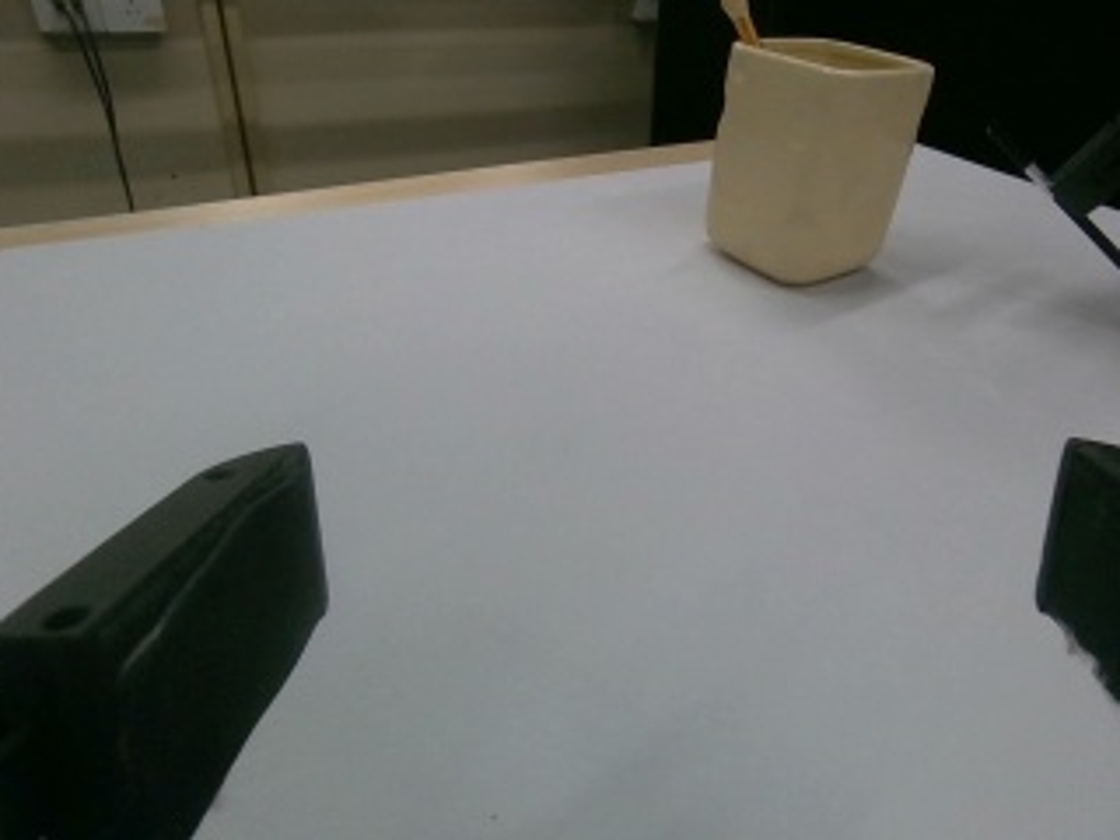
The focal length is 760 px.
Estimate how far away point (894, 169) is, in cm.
39.1
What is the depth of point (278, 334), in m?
0.325
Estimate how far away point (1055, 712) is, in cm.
20.1
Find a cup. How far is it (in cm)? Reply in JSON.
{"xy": [824, 96], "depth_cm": 35.0}
